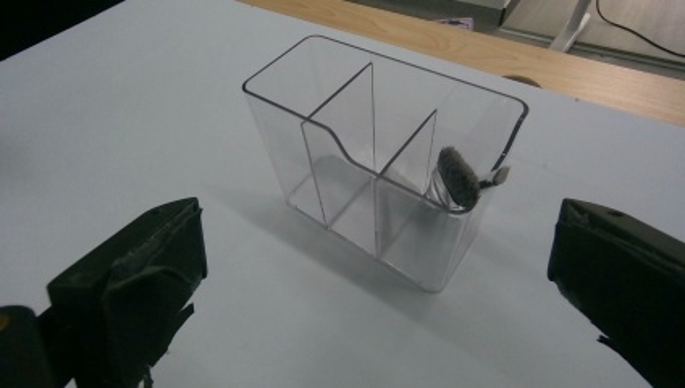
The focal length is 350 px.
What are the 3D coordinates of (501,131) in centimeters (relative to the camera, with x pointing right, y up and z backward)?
(7.7, 3.0, -16.8)

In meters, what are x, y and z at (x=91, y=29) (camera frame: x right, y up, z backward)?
(-0.329, 0.217, -0.458)

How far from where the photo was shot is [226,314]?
21.1cm

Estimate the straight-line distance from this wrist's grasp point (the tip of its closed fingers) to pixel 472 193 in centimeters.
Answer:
3.5

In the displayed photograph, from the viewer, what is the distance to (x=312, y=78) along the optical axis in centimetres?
21.8

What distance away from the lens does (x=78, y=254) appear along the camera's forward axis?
249 mm

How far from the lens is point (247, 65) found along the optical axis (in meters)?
0.374

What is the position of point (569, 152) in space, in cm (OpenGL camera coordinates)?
(17.2, 3.1, -26.2)

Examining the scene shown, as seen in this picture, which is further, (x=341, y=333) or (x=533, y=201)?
(x=533, y=201)

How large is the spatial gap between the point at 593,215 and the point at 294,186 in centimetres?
17.1

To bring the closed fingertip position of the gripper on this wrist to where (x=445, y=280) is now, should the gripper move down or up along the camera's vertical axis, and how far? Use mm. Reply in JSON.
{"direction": "down", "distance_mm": 40}

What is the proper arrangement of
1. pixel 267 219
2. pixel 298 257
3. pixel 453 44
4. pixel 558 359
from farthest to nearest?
pixel 453 44 → pixel 267 219 → pixel 298 257 → pixel 558 359

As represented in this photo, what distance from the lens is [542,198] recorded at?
241mm

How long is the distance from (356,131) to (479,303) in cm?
12.5

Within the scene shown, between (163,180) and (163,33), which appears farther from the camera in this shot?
(163,33)

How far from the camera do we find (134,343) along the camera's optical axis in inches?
2.44

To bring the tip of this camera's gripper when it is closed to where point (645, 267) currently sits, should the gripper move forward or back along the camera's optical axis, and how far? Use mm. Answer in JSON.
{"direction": "back", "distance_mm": 49}

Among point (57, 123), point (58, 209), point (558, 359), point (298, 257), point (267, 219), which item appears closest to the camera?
point (558, 359)

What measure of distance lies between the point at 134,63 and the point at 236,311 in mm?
335

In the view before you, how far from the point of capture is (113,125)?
1.096ft

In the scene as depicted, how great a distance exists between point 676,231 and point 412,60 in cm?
24.7

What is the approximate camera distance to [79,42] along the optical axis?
440mm

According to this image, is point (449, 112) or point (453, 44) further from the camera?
point (453, 44)

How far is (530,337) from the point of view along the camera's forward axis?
0.188 meters

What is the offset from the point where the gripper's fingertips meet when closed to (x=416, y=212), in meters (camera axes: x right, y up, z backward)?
(0.024, 0.000, -0.042)

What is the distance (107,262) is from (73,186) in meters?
0.294

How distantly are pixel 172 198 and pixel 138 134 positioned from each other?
94 millimetres
